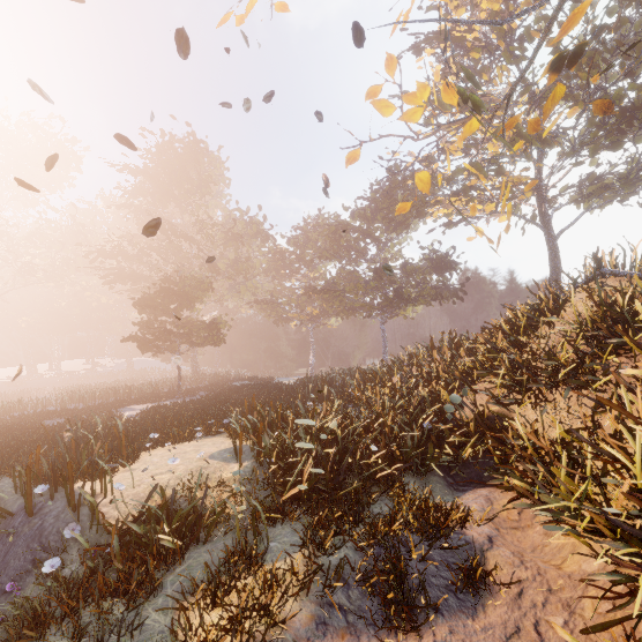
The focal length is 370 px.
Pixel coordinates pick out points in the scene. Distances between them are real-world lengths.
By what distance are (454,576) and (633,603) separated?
2068mm

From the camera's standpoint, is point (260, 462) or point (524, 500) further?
point (260, 462)

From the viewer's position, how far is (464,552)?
5.76m

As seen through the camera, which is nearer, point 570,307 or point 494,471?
point 494,471

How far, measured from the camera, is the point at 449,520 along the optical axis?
244 inches

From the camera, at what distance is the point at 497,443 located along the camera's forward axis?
8267mm

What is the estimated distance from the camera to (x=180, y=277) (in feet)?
89.4

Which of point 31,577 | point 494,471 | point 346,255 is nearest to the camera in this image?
point 31,577

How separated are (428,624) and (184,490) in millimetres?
5239

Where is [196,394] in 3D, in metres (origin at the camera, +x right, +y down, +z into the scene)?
(-9.25, 5.49, 26.96)

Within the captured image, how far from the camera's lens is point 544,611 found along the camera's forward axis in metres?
4.69

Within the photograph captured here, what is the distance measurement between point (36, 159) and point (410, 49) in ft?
154

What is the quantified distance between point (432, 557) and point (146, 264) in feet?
137

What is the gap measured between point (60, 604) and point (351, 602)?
423cm

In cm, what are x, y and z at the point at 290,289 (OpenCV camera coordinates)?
(-389, -387, 4622)

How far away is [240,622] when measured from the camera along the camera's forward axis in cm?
410

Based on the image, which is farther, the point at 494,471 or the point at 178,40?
the point at 494,471

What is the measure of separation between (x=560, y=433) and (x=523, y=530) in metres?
1.94

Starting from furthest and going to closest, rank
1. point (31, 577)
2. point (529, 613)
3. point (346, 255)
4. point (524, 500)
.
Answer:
1. point (346, 255)
2. point (524, 500)
3. point (31, 577)
4. point (529, 613)

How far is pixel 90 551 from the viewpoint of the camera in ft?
19.1

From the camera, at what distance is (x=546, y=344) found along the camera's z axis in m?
9.83

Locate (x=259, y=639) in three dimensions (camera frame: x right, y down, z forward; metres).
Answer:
(-0.73, 3.75, 4.19)

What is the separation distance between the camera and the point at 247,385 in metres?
27.9
